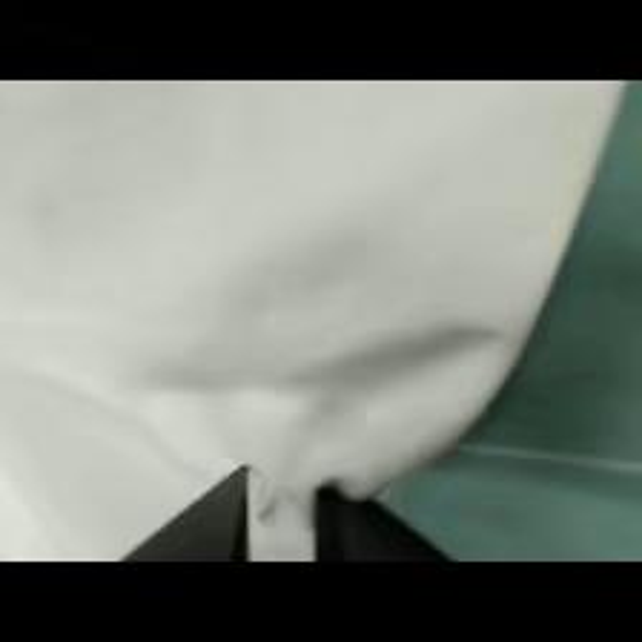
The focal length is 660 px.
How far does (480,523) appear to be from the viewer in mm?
154

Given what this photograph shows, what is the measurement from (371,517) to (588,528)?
47 millimetres

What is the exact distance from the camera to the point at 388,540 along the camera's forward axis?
0.14m

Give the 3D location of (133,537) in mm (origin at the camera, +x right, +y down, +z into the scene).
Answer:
(-49, 60, 222)

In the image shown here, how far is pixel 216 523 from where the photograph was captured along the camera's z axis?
0.15 metres

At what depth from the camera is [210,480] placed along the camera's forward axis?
18.7cm

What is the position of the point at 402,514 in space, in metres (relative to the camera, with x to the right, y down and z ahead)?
(0.031, 0.039, 0.165)

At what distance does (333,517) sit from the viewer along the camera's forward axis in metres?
0.16

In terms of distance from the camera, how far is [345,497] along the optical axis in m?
0.17

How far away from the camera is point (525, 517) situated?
14.8cm

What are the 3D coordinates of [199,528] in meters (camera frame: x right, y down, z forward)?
(-0.018, 0.038, 0.146)

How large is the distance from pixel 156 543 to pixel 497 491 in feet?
0.25

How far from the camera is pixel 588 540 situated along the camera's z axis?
0.14m

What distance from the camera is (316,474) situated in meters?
0.17
